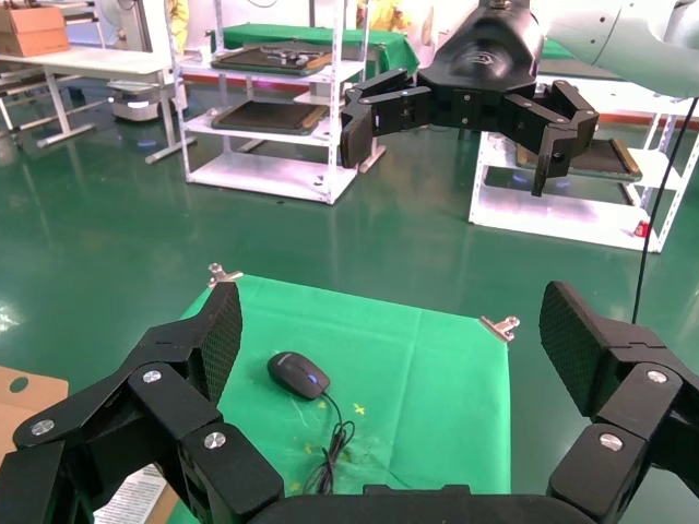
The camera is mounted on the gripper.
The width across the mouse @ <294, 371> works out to 6cm.
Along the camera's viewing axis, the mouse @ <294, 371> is 73cm out.
